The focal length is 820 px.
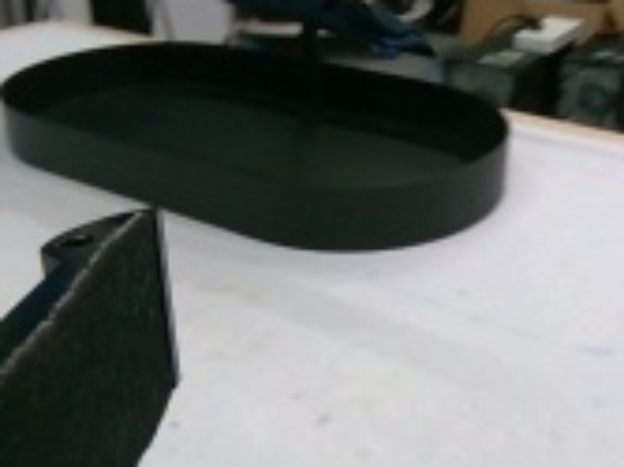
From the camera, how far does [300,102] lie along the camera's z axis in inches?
19.90

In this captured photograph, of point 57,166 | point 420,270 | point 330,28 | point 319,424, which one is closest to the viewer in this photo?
point 319,424

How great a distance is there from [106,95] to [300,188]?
25.1 cm

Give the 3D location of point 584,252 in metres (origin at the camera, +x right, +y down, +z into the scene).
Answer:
(0.117, 0.008, 0.335)

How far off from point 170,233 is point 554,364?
0.178 metres

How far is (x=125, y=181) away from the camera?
1.296 feet

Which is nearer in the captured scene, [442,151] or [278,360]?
[278,360]

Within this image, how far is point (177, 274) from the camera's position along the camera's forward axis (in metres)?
0.334

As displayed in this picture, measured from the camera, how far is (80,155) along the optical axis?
0.408 meters

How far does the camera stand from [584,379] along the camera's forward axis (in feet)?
0.849

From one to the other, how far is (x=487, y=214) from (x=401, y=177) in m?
0.057

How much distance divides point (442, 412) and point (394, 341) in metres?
0.041

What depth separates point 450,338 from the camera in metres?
0.285

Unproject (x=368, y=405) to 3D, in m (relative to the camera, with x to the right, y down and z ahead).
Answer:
(0.018, 0.054, 0.254)

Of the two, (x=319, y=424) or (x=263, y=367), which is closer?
(x=319, y=424)

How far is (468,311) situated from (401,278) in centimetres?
3.5

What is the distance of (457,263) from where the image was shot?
332 millimetres

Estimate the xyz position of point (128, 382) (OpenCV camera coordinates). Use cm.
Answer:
(-2.0, 1.6, 9.2)

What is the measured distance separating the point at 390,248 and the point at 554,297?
0.243ft

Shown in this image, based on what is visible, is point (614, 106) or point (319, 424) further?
point (614, 106)

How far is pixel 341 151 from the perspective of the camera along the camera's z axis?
0.443 meters

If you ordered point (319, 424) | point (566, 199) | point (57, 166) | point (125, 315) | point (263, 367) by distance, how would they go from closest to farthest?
point (125, 315), point (319, 424), point (263, 367), point (566, 199), point (57, 166)

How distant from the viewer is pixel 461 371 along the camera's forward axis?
0.876 feet
